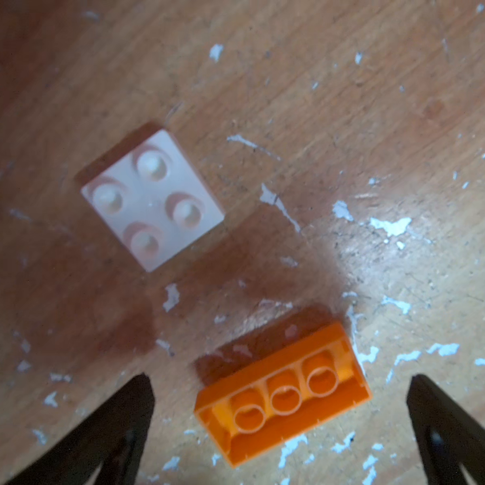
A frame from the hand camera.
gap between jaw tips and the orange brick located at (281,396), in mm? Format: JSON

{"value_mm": 18}

